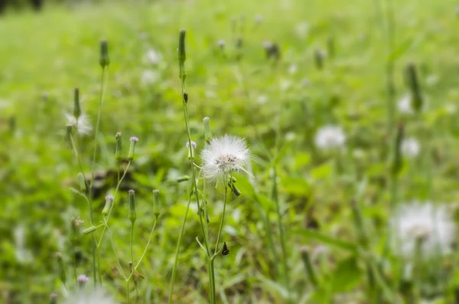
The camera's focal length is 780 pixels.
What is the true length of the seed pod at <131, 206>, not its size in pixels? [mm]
13
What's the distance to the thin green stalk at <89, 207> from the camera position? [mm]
300
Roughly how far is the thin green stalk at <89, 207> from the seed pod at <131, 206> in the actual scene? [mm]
21
